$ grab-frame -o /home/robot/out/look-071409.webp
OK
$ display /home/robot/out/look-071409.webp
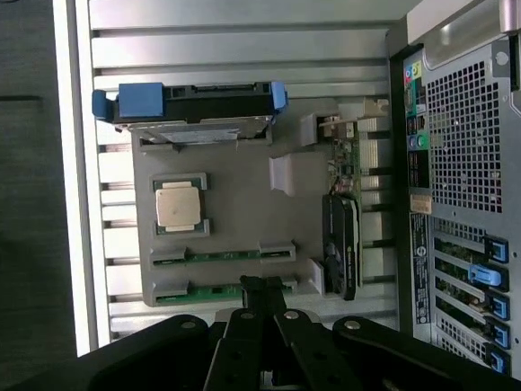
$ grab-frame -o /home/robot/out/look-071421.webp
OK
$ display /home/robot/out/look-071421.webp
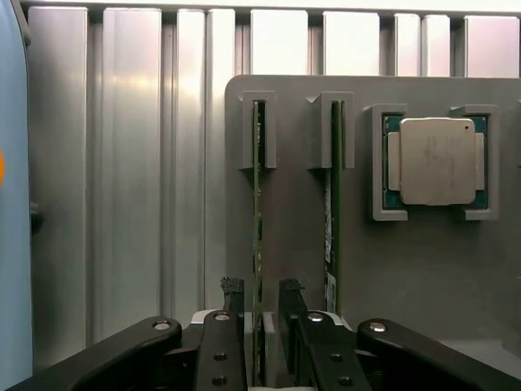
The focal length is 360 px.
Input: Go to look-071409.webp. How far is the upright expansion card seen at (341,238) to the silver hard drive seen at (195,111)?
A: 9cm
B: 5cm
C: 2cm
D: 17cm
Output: D
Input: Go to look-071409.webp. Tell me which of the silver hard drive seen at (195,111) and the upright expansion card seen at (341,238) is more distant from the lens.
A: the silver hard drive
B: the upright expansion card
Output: B
